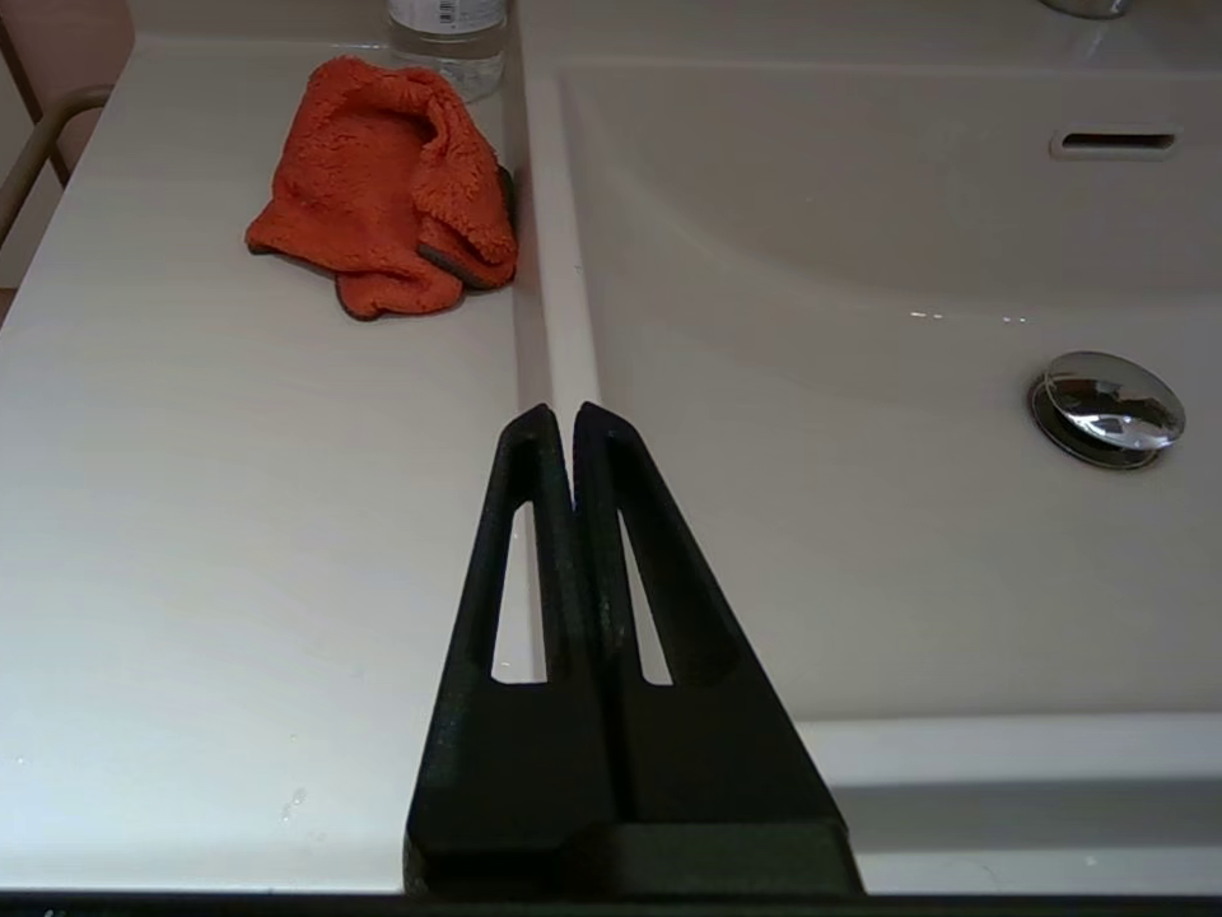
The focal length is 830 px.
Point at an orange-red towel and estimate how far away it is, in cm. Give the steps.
Location: (386, 208)
Opposite edges: (353, 316), (449, 84)
Size in pixels = sqrt((449 - 353)^2 + (316 - 84)^2) = 251 px
True size ≈ 10.6 cm
Depth = focal length * true size / size in pixels = 830 * 10.6 / 251 = 35.1 cm
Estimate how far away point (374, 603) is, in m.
0.280
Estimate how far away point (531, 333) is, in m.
0.316
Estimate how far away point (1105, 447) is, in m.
0.403
